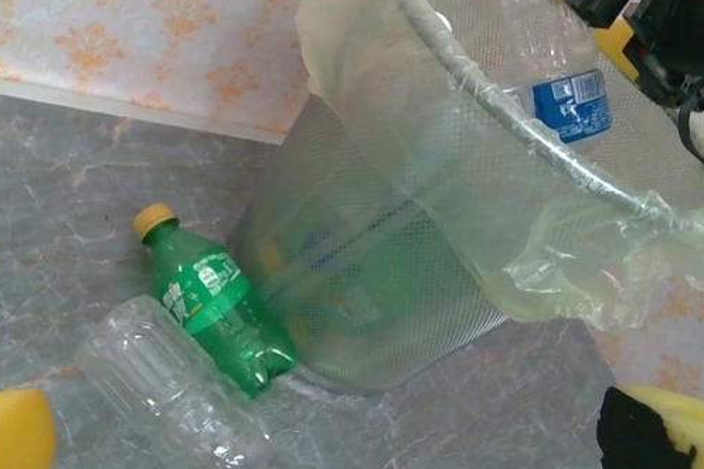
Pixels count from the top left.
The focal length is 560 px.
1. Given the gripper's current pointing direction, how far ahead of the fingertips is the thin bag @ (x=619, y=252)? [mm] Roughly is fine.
170
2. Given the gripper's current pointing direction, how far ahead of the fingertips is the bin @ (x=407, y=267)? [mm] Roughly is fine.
212
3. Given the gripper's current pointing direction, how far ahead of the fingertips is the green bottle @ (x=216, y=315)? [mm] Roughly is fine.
243
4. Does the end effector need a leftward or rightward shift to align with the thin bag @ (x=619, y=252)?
right
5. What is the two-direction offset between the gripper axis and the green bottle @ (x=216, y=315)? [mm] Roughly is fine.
left: 73; down: 161
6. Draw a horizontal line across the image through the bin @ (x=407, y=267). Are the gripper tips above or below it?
below
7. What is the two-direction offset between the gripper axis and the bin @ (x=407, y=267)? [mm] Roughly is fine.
right: 50; down: 101
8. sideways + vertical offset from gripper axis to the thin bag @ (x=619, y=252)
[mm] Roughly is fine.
right: 147; down: 66
